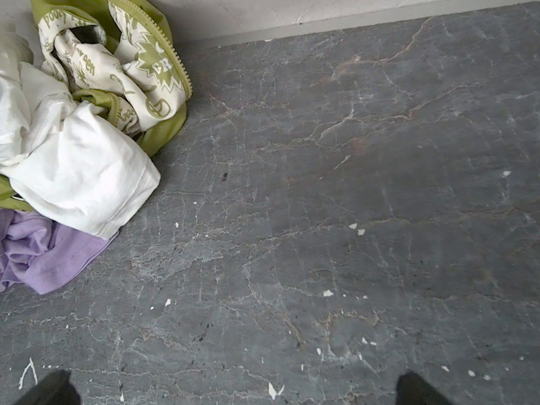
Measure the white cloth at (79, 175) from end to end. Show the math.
Physical size ≈ 9.8 cm
Opposite edges: (42, 214), (122, 133)
Size in the image = √((122 − 42)² + (214 − 133)²) = 114 px
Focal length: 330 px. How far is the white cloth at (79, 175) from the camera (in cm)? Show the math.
Depth = focal length × physical size ÷ size in the image = 330 × 9.8 ÷ 114 = 28.4 cm
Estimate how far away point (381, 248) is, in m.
0.241
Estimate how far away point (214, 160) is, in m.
0.331
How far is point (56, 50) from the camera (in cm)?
34.9
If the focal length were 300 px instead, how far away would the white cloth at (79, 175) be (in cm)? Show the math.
Depth = focal length × physical size ÷ size in the image = 300 × 9.8 ÷ 114 = 25.8 cm
